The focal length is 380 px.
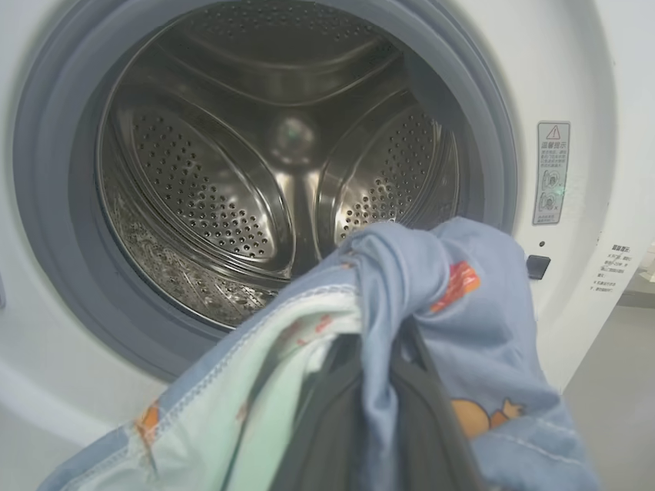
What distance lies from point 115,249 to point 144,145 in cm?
25.6

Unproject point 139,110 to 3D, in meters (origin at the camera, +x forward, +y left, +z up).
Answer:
(0.502, 0.229, 0.166)

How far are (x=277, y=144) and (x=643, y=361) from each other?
3.735 feet

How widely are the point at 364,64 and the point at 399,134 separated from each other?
0.101 m

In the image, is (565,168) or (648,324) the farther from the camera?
(648,324)

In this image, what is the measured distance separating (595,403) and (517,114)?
0.879 meters

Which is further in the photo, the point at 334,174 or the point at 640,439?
the point at 640,439

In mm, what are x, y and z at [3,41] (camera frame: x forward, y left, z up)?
(202, 158, 100)

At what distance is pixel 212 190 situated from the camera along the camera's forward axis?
579mm

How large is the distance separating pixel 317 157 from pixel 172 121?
0.193 m

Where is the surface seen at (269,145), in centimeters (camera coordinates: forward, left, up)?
(56.7, 8.3, 14.3)

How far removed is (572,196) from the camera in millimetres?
271

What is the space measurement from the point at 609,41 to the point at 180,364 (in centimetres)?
37.5

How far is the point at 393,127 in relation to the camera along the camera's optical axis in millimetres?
523

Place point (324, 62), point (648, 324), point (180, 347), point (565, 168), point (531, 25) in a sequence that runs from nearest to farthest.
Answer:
1. point (531, 25)
2. point (565, 168)
3. point (180, 347)
4. point (324, 62)
5. point (648, 324)

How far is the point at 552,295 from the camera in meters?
0.312

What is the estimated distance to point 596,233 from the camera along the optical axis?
0.274 m

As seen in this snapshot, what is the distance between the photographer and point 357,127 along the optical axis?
0.539 meters

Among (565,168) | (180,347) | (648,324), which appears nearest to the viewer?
(565,168)

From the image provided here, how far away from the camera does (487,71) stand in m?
0.223

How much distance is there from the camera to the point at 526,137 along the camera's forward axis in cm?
24.8

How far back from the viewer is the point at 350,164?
566mm

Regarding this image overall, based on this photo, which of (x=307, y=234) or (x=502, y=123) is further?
(x=307, y=234)
